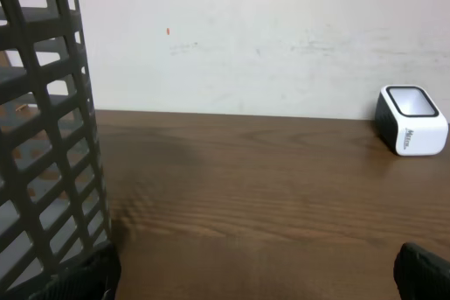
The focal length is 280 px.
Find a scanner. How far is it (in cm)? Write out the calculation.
Location: (411, 121)
Edge pixels: (374, 120), (446, 120)
Size in the image = 446 - 374 = 72 px
Actual size ≈ 11.9 cm
Distance = focal length * actual size / size in the image = 280 * 11.9 / 72 = 46.3 cm
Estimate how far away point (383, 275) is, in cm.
28.1
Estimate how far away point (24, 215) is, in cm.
15.9
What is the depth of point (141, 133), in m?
0.536
